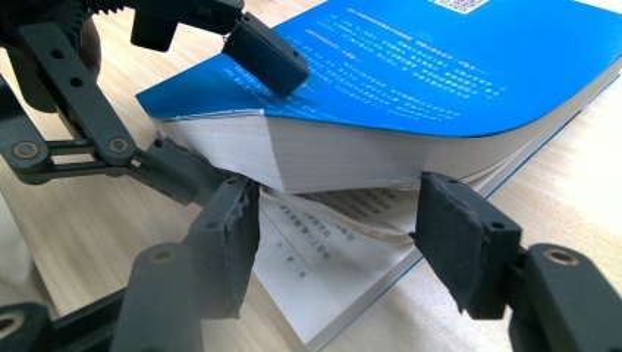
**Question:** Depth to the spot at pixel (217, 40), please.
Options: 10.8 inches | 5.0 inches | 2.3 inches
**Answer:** 10.8 inches

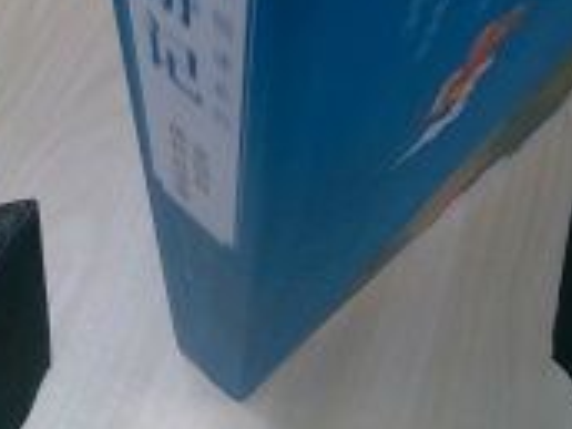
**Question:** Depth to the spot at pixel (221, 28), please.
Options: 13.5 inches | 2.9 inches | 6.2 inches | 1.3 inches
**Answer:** 2.9 inches

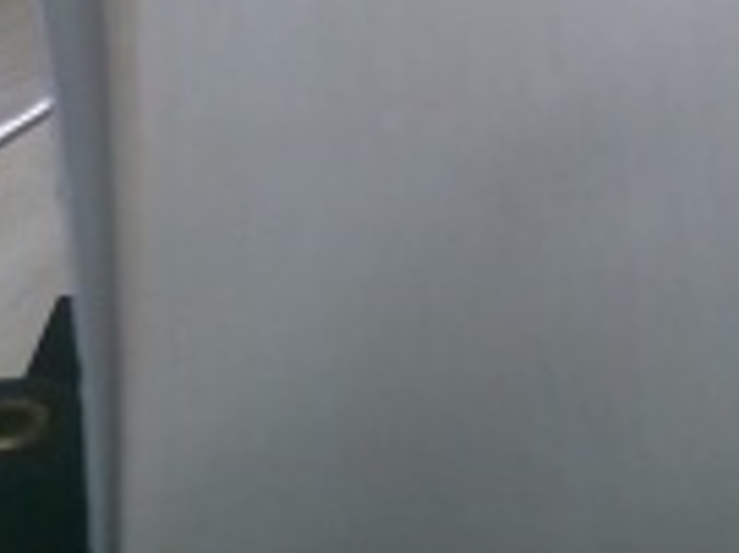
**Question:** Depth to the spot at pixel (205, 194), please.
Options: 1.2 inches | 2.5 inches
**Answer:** 2.5 inches

